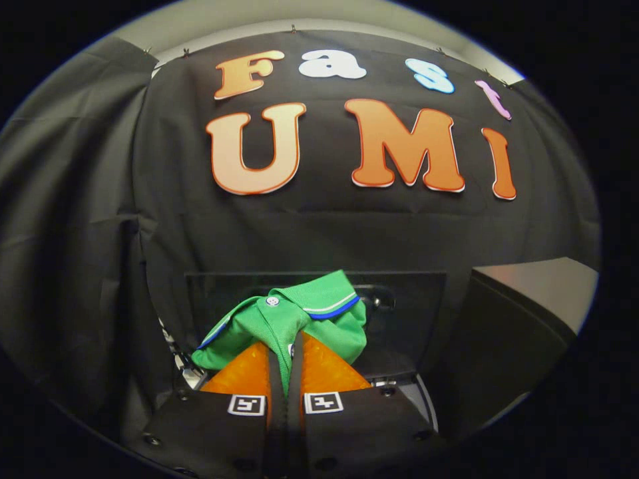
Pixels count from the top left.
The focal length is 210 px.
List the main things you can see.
Green cloth garment, gripper fingers, cut-out letters, black curtain, dark box-like object

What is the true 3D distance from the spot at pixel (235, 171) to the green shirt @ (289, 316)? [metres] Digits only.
0.596

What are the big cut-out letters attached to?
The letters are on the black cloth hanging at the back.

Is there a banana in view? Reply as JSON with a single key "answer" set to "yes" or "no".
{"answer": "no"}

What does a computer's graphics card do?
It produces the images that are shown on the screen.

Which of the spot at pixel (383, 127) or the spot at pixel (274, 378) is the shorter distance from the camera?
spot at pixel (274, 378)

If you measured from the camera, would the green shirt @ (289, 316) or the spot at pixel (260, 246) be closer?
green shirt @ (289, 316)

